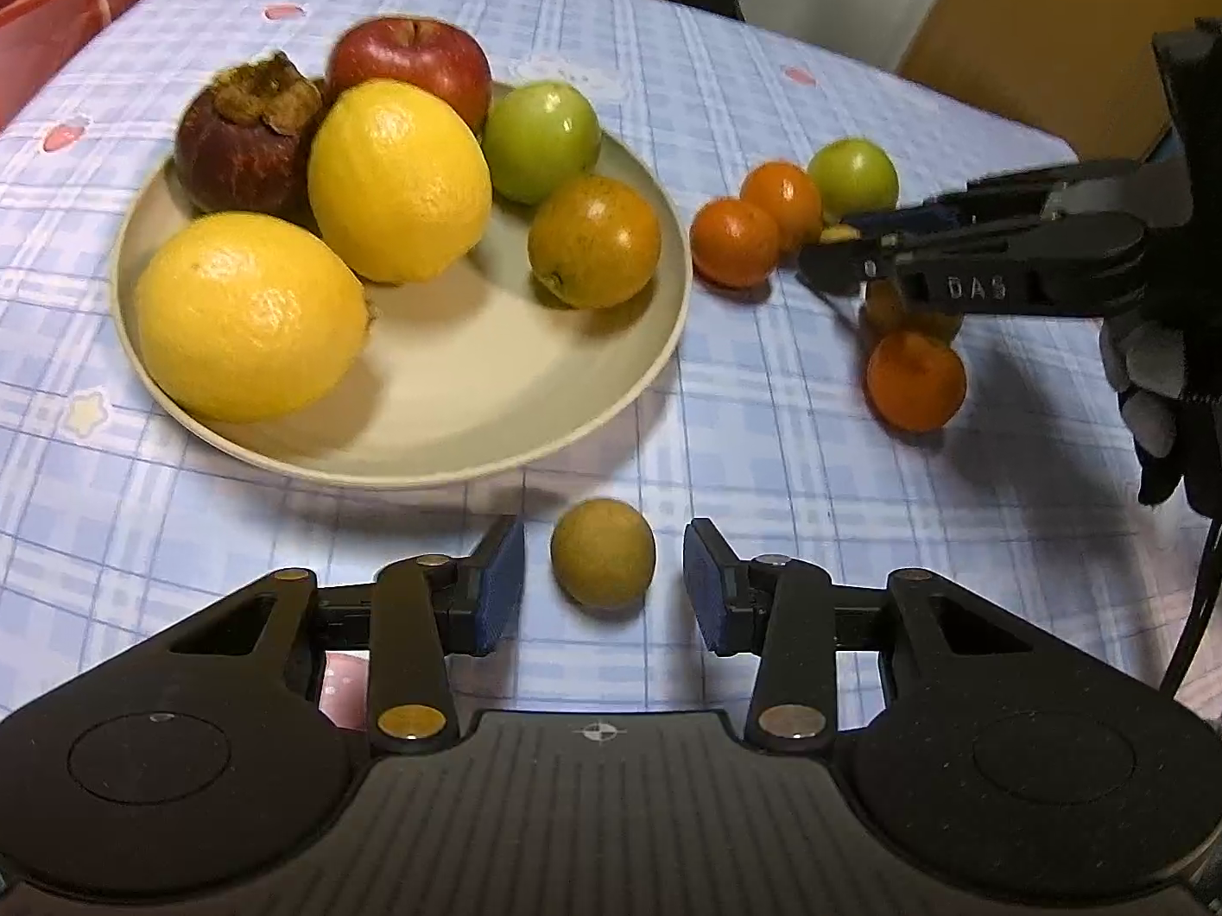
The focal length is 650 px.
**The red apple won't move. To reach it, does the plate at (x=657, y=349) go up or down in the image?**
up

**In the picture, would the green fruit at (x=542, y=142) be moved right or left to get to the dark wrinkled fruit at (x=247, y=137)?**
left

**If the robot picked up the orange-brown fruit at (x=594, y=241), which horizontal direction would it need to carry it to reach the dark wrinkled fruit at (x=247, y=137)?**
left

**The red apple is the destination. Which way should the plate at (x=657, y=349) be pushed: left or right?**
left

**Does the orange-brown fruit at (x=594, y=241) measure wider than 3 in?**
No.

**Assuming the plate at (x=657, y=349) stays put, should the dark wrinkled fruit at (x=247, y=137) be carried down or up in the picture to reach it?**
down

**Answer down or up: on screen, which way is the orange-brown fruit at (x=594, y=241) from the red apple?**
down

